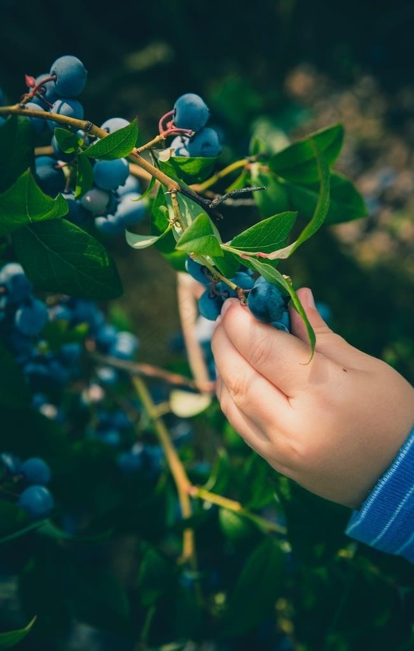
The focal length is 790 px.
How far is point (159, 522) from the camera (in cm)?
34.6
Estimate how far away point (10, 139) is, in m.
0.25
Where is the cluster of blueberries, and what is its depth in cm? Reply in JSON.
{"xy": [107, 173], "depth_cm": 26.4}
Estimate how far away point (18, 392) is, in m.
0.30
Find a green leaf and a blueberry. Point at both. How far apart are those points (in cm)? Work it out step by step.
Green leaf: pixel (66, 260), depth ≈ 27.0 cm
Blueberry: pixel (266, 301), depth ≈ 23.8 cm
Gap across the image ≈ 6.7 cm
Depth gap = 27.0 - 23.8 = 3.2 cm
Straight-line distance = √(gap across the image² + depth gap²) = √(6.7² + 3.2²) = 7.4 cm
